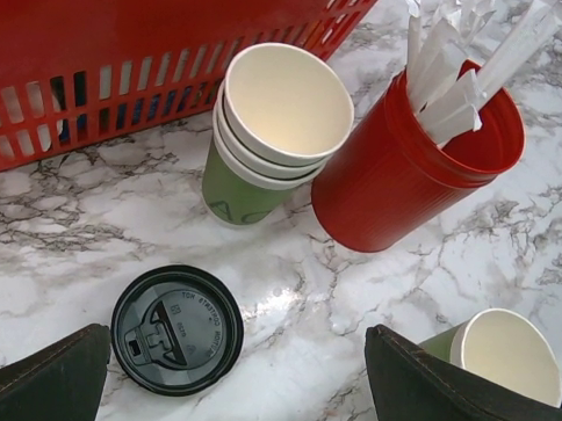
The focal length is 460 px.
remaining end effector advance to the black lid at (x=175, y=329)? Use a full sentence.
Ignoring sideways offset, the black lid at (x=175, y=329) is ahead of the fingertips along the approach axis by 98 millimeters.
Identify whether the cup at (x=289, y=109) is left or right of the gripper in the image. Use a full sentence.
Relative to my fingers, the cup at (x=289, y=109) is on my right.
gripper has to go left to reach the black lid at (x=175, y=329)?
yep
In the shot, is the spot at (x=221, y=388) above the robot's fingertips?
Nope.
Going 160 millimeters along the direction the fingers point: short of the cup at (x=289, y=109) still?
yep
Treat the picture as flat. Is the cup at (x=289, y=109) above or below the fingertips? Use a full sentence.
The cup at (x=289, y=109) appears above the fingertips in the picture.
